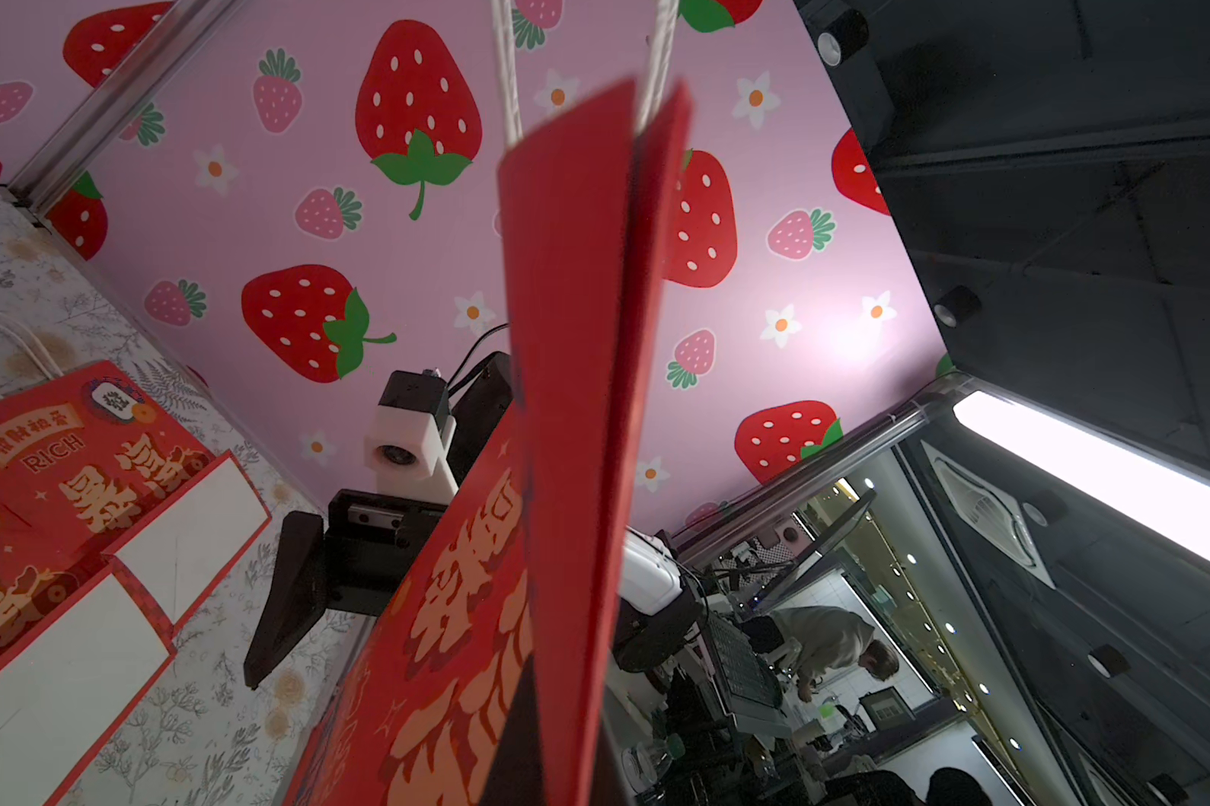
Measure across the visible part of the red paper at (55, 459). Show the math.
True size ≈ 18.3 cm
Endpoints: (12, 507), (128, 379)
Size in pixels = √((128 − 12)² + (507 − 379)²) = 173 px
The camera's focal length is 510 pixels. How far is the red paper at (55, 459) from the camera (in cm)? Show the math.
Distance from the camera = focal length × true size ÷ size in pixels = 510 × 18.3 ÷ 173 = 53.9 cm
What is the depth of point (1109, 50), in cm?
184.2
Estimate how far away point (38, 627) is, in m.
0.404
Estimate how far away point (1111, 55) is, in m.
1.844
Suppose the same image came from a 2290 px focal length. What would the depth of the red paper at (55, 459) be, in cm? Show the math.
Distance from the camera = focal length × true size ÷ size in pixels = 2290 × 18.3 ÷ 173 = 242.2 cm
